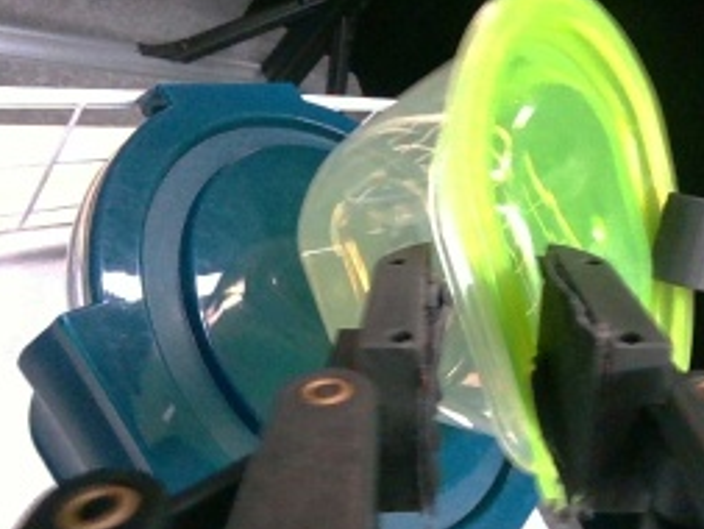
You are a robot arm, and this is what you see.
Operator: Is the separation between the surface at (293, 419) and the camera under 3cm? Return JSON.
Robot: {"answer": false}
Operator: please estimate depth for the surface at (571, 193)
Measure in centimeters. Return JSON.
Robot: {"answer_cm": 15.5}
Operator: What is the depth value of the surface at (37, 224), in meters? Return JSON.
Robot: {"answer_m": 0.411}
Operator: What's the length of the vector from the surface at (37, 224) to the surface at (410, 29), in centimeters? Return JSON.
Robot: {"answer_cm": 116.7}
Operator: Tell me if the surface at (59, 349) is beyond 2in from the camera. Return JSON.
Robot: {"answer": true}
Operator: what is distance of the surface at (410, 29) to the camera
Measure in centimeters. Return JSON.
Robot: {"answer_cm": 140.2}
